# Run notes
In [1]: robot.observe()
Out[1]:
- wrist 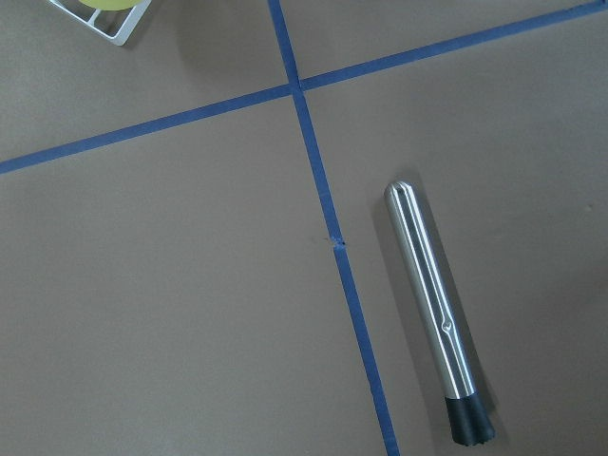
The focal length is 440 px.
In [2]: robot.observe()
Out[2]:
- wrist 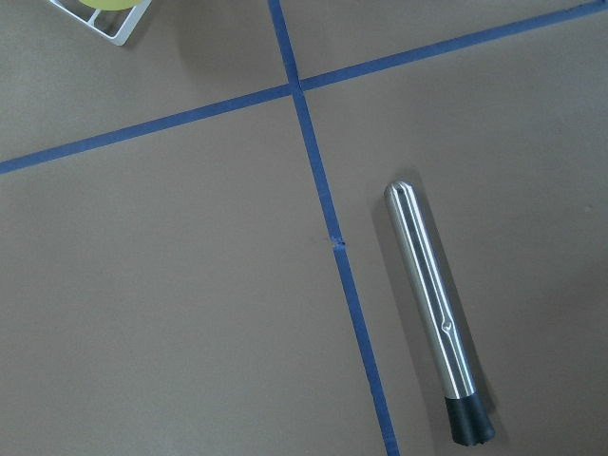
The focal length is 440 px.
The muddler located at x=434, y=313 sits 34.3 cm from the camera.
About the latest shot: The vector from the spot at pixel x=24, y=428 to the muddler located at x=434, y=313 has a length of 35.3 cm.
